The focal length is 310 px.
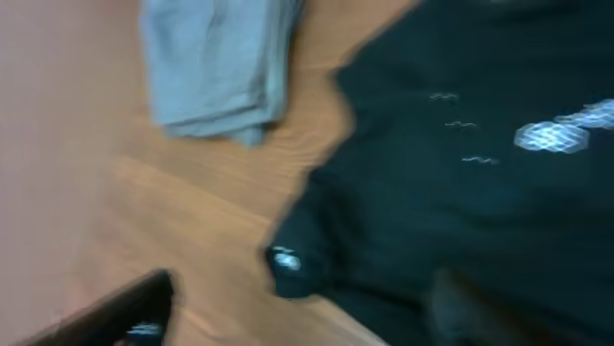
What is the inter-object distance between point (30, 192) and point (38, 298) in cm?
22.8

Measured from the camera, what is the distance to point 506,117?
0.274 m

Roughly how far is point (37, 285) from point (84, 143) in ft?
1.017

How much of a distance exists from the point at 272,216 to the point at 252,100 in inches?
5.78

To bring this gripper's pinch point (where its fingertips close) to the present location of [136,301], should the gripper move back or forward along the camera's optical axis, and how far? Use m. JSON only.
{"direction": "back", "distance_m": 0.025}

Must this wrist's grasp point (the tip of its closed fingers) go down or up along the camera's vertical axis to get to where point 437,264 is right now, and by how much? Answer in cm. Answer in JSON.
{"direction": "down", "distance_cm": 4.9}

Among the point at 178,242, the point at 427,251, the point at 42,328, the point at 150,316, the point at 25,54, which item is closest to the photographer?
the point at 150,316

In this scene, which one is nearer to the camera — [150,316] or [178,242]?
[150,316]

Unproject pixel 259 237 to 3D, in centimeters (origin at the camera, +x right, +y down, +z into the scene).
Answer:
(-5.8, 8.6, 40.3)

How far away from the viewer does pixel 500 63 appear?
28.7 cm

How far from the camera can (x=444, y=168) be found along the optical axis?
0.293m

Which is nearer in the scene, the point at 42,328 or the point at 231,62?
the point at 231,62

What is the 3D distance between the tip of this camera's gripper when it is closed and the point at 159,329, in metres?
0.041

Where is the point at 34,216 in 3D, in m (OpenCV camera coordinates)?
(-0.543, 0.090, 0.619)

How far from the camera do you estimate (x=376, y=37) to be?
0.372 meters

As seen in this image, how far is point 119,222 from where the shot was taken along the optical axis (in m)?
0.615

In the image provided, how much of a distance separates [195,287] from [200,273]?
0.072 ft

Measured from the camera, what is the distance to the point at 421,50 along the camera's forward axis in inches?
13.10

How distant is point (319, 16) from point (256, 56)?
0.124 metres

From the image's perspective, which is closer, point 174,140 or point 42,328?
point 174,140

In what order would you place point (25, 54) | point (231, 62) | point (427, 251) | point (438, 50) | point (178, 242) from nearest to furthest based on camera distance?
point (427, 251), point (438, 50), point (231, 62), point (178, 242), point (25, 54)

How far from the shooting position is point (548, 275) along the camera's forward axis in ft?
0.768

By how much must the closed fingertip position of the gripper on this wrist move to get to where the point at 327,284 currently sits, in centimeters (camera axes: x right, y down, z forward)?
(2.4, 7.9, 21.9)

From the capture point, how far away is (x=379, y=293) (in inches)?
11.68

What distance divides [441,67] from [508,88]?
6.6 cm

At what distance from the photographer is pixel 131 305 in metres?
0.068

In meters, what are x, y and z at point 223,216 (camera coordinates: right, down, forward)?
(-0.117, 0.065, 0.450)
